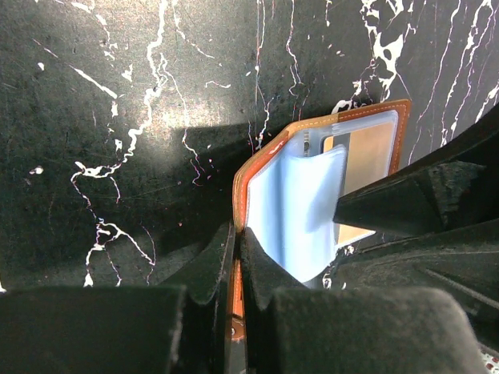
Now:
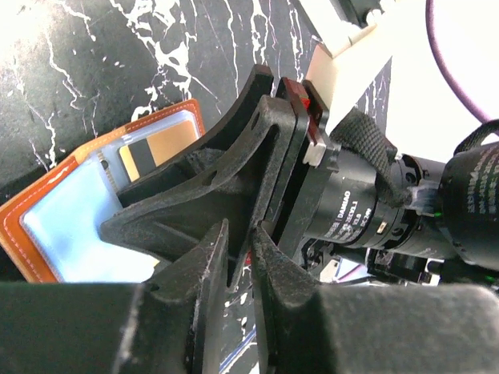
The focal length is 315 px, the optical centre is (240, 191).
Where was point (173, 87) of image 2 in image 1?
[377, 83]
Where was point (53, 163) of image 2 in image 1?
[259, 145]
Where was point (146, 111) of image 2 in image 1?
[347, 105]
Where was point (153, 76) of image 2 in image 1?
[364, 69]
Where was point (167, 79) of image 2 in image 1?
[374, 74]
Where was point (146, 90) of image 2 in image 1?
[353, 83]
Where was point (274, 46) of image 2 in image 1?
[487, 45]
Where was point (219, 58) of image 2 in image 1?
[428, 55]
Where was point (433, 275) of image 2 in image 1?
out of view
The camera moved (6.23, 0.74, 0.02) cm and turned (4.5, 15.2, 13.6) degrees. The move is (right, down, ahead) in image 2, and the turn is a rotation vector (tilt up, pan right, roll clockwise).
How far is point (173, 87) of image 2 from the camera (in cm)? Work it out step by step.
In image 1: (377, 83)
Lens distortion: small
With the camera's turn undone = (377, 83) rotated by (-4.5, -15.2, -13.6) degrees = (261, 99)
Disparity in x = 261 − 173 = 88 px
Pixels from centre = 261 − 240 = 21 px
Depth = (focal length × move right − pixels from centre × move ahead) ÷ disparity = (315 × 6.23 − 21 × 0.02) ÷ 88 = (1962.45 − 0.42) ÷ 88 = 1962.03 ÷ 88 = 22.3 cm
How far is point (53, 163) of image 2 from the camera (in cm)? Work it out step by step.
In image 1: (259, 145)
Lens distortion: small
With the camera's turn undone = (259, 145) rotated by (-4.5, -15.2, -13.6) degrees = (167, 176)
Disparity in x = 167 − 53 = 114 px
Pixels from centre = 167 − 240 = -73 px
Depth = (focal length × move right − pixels from centre × move ahead) ÷ disparity = (315 × 6.23 − (-73) × 0.02) ÷ 114 = (1962.45 − (-1.46)) ÷ 114 = 1963.91 ÷ 114 = 17.2 cm
